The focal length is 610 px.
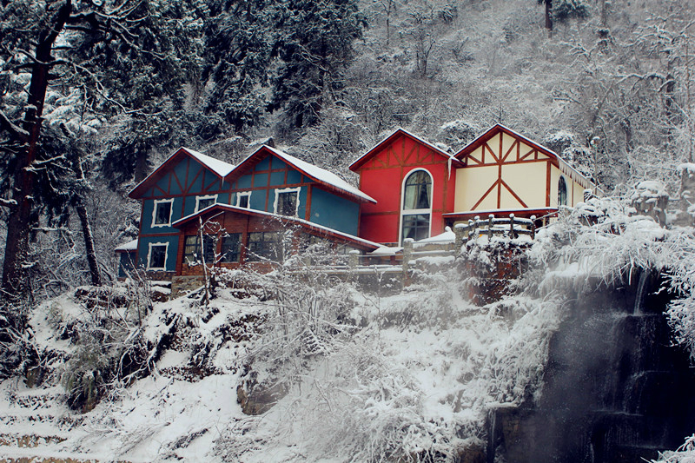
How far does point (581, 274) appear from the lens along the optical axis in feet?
48.2

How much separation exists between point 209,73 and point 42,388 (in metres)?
26.1

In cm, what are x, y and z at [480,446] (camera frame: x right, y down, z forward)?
(300, 484, 1376)

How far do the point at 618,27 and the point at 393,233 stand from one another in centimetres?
2962

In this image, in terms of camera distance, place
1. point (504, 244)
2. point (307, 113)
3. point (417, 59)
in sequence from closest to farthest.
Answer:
point (504, 244), point (307, 113), point (417, 59)

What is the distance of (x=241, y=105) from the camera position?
125 feet

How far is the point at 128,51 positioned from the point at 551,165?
58.7 feet

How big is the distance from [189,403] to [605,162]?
26813mm

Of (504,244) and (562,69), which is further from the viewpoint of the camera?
(562,69)

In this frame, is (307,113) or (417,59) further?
(417,59)

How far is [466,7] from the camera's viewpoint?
6278 cm

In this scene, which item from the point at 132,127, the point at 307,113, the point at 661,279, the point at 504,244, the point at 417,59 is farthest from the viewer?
the point at 417,59

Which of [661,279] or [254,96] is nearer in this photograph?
[661,279]

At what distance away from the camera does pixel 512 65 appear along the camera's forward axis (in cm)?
5009

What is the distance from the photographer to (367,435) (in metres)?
14.3

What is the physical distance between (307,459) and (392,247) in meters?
14.1

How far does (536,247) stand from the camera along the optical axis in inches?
634

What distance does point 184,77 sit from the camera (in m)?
25.4

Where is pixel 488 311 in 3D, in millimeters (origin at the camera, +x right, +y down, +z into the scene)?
(3819, 2162, 16562)

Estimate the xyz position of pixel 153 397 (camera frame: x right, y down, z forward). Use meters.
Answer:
(-5.77, 4.93, 18.19)

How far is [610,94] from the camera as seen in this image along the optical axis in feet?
115

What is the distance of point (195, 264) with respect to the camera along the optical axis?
22500 mm

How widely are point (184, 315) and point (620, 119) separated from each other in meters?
26.0
